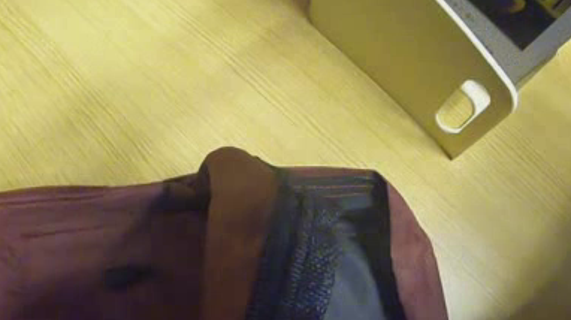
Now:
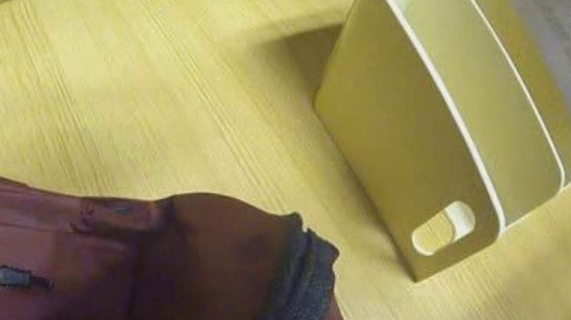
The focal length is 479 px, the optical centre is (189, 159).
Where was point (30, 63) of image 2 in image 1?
[34, 56]
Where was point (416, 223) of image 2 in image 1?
[436, 106]
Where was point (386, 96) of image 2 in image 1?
[374, 2]
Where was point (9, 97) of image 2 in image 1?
[28, 94]
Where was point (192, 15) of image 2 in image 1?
out of view
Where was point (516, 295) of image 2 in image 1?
[547, 153]
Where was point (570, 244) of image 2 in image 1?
out of view
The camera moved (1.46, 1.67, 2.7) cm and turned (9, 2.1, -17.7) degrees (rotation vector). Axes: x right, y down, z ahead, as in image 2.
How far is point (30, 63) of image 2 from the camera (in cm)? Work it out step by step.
Same point in image 1: (34, 56)
Lens distortion: too large to triangulate
Estimated depth ~ 46.9 cm
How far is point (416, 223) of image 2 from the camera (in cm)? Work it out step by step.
Same point in image 1: (436, 106)
Lens distortion: too large to triangulate
Estimated depth ~ 36.2 cm
